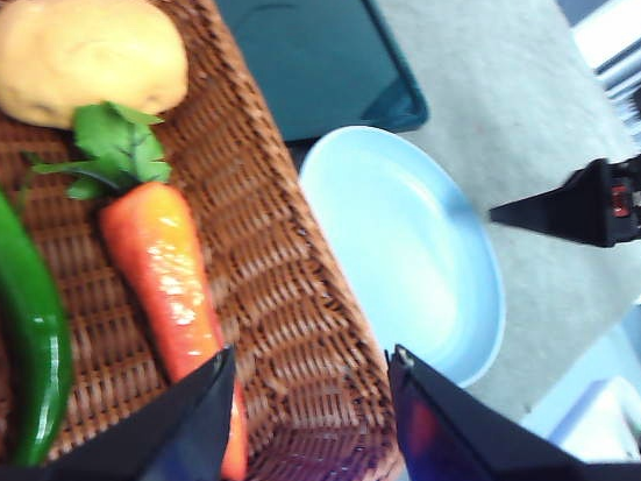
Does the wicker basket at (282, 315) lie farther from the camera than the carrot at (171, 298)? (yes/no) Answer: yes
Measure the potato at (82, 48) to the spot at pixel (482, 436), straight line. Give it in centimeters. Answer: 23
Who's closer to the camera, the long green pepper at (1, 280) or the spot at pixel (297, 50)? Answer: long green pepper at (1, 280)
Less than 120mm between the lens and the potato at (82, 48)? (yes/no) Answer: no
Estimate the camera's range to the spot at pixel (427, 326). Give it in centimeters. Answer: 39
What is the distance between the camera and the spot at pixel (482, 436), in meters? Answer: 0.07
